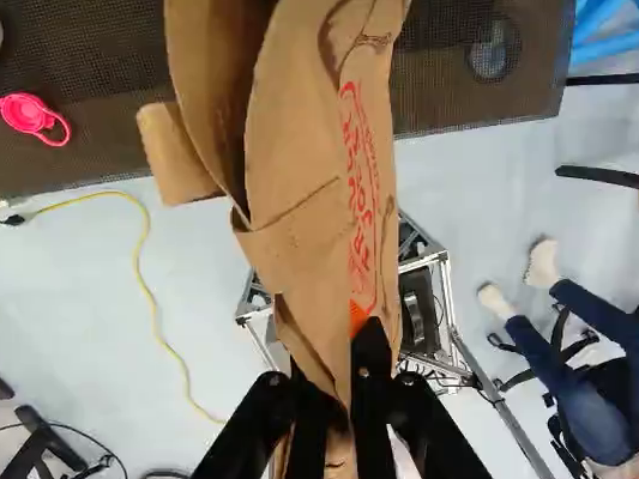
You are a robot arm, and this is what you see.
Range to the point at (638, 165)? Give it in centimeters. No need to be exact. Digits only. 121
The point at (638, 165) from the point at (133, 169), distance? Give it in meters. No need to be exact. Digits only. 1.93
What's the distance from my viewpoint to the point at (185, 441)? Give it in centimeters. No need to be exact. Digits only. 167
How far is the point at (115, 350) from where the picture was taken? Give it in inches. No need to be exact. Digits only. 54
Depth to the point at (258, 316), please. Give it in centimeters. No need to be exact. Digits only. 68
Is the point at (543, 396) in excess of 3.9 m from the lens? No.
